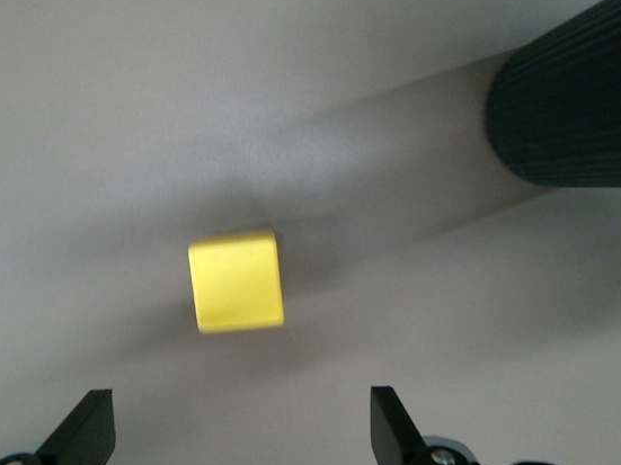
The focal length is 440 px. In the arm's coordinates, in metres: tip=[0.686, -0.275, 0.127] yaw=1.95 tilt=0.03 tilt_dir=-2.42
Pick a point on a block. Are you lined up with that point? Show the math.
Block: at (236, 280)
Spot straight below the gripper: (252, 327)
Offset right in the picture ≈ -0.009 m
Offset up in the picture ≈ 0.027 m
Picture right, in the arm's axes = (cos(yaw), sin(yaw)) = (cos(1.95), sin(1.95)) = (-0.370, 0.929)
Picture up, in the arm's axes = (-sin(yaw), cos(yaw)) = (-0.929, -0.370)
Move = offset right * picture right + offset up * picture up = -0.009 * (-0.370, 0.929) + 0.027 * (-0.929, -0.370) = (-0.022, -0.018) m
Goal = tip + move = (0.686, -0.275) + (-0.022, -0.018) = (0.664, -0.293) m
Length of the move = sqrt((-0.022)^2 + (-0.018)^2) = 0.028 m
Lined up (within 0.02 m)? 0.028 >= 0.02, so no
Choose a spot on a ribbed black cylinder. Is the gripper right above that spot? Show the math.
Ribbed black cylinder: at (561, 99)
Spot straight below the gripper: (252, 327)
Offset right in the picture ≈ 0.157 m
Offset up in the picture ≈ 0.121 m
Picture right, in the arm's axes = (cos(yaw), sin(yaw)) = (cos(1.95), sin(1.95)) = (-0.370, 0.929)
Picture up, in the arm's axes = (-sin(yaw), cos(yaw)) = (-0.929, -0.370)
Move = offset right * picture right + offset up * picture up = 0.157 * (-0.370, 0.929) + 0.121 * (-0.929, -0.370) = (-0.170, 0.101) m
Goal = tip + move = (0.686, -0.275) + (-0.170, 0.101) = (0.516, -0.174) m
Length of the move = sqrt((-0.170)^2 + 0.101^2) = 0.198 m
Lined up (within 0.02 m)? 0.198 >= 0.02, so no
